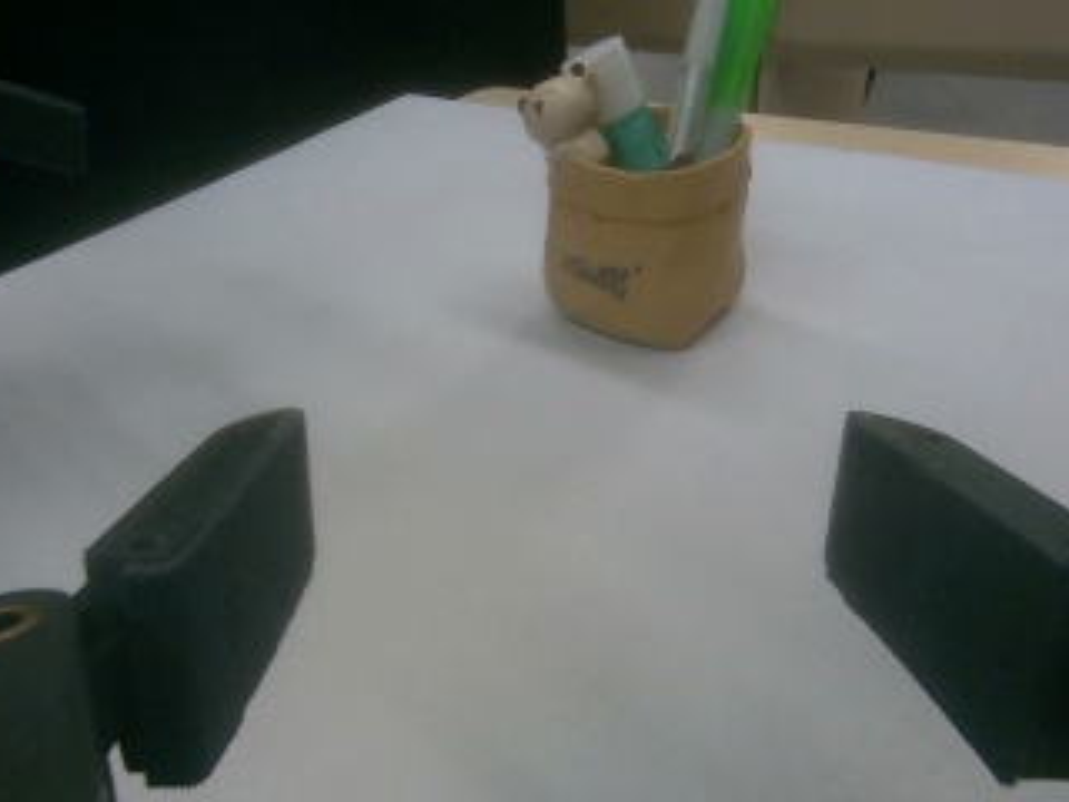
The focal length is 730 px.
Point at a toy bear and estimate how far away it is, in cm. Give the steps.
Location: (556, 108)
Edge pixels: (548, 80), (573, 156)
Span in the image = √((573 − 548)² + (156 − 80)²) = 80 px
True span ≈ 2.9 cm
Distance from the camera = focal length × true span ÷ span in the image = 730 × 2.9 ÷ 80 = 26.5 cm
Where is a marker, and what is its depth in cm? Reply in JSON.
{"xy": [683, 142], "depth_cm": 26.9}
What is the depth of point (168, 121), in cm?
85.9
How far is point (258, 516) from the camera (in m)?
0.077
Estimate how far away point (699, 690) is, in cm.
18.5
